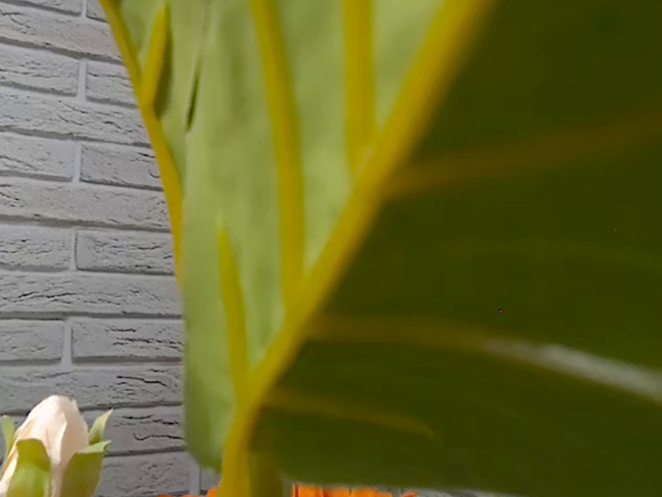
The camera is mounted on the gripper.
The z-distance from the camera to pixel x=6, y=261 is 64.9 centimeters.
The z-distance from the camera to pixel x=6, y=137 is 66.0 centimeters.
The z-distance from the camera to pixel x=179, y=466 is 72.9 centimeters.
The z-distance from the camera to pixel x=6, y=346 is 64.2 centimeters.
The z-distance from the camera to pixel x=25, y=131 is 67.1 centimeters.
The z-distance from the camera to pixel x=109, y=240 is 71.1 centimeters.
